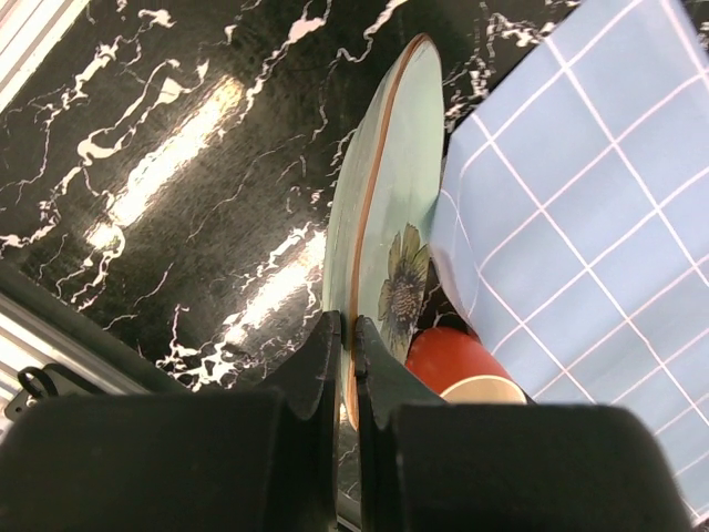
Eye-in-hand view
Of the point at (x=249, y=449) and the point at (x=78, y=28), the one sitting further away is the point at (x=78, y=28).
Of the point at (x=221, y=361) and the point at (x=497, y=431), the one in front from the camera's view is the point at (x=497, y=431).
From the lens, the point at (x=658, y=270) is about 0.426 meters away.
From where the picture was taken, the point at (x=253, y=276) is about 0.378 meters away.
The direct distance between the point at (x=78, y=28) and the point at (x=497, y=431) works out to 0.382 meters.
From the lens, the point at (x=596, y=156) is about 0.377 meters away.
